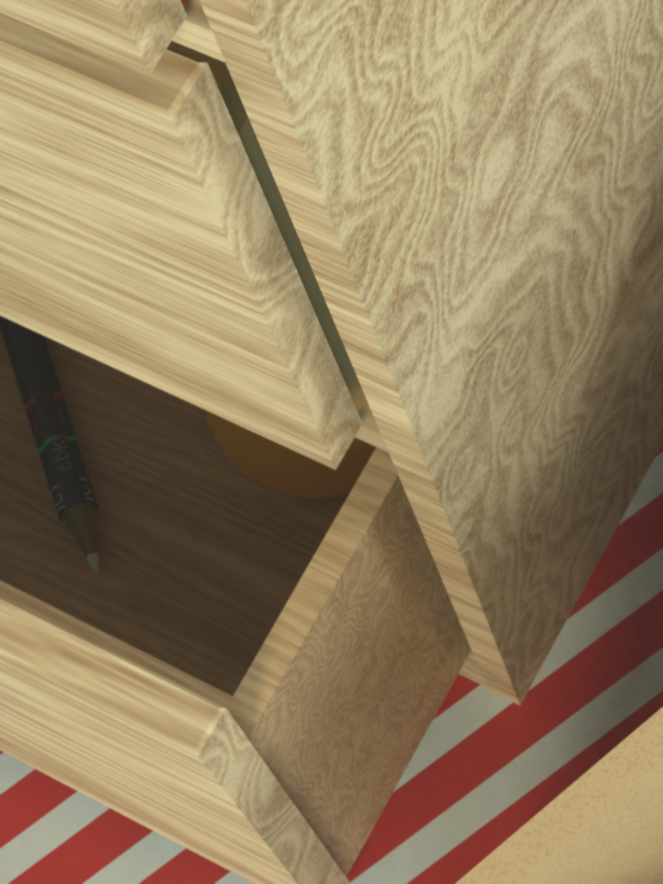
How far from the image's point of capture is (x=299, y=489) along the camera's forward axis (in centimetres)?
75.1

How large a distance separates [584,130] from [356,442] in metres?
0.156

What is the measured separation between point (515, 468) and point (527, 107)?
12.2 centimetres

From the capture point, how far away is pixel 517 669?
0.742m

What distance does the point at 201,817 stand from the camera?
2.233 ft

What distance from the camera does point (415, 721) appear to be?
0.739 meters

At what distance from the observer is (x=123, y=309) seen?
57.5 cm

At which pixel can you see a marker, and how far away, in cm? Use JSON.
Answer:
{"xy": [53, 434], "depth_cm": 79.1}

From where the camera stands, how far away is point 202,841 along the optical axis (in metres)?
0.719

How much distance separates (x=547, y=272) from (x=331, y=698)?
0.118m

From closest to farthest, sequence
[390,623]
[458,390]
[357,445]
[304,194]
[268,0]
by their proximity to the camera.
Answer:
[268,0]
[304,194]
[458,390]
[390,623]
[357,445]

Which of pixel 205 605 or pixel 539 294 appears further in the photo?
pixel 205 605

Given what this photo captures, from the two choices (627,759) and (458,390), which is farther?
(458,390)

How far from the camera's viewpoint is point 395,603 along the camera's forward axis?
68.2 cm

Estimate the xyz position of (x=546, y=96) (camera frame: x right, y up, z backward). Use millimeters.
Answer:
(44, 71, -576)

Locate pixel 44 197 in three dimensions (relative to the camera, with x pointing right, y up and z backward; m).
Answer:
(-0.055, 0.047, -0.535)

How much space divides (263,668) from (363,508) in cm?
4.4

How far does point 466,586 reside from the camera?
0.678 meters
